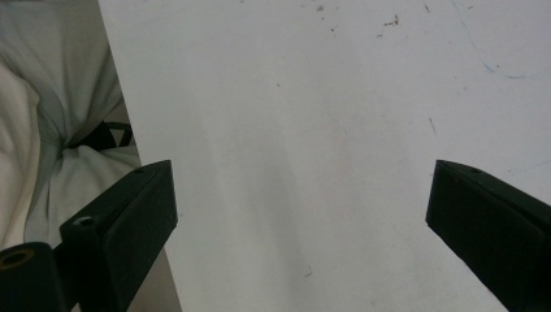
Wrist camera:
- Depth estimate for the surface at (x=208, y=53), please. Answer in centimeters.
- around 24.1 cm
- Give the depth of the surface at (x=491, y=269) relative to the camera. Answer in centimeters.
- around 7.2 cm
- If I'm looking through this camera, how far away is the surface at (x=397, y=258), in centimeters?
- around 21.8 cm
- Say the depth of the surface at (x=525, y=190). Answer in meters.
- around 0.227 m
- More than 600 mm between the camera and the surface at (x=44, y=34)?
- no
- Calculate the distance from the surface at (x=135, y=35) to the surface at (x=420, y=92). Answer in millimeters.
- around 249 mm
